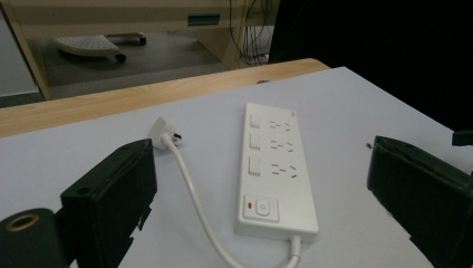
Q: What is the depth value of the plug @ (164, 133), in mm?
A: 304
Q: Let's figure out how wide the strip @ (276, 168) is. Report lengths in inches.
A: 3.3
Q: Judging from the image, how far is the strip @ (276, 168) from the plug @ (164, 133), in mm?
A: 146
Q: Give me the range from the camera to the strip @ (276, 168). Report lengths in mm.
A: 304
